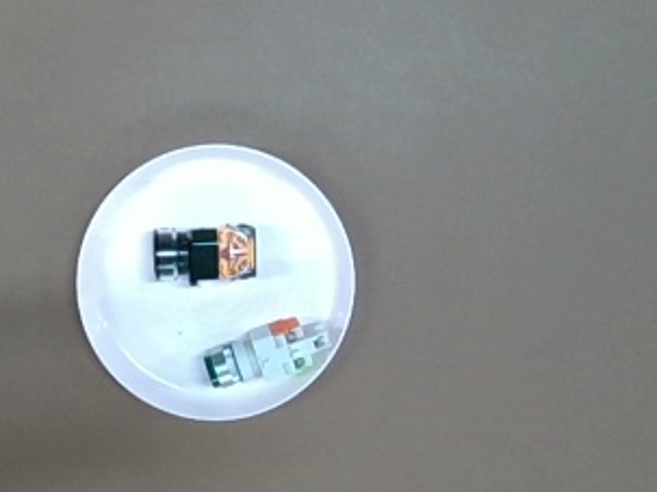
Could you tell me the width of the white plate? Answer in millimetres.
185 millimetres
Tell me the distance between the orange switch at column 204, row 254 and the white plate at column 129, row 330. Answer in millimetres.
78 millimetres
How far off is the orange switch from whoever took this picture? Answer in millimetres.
541 millimetres
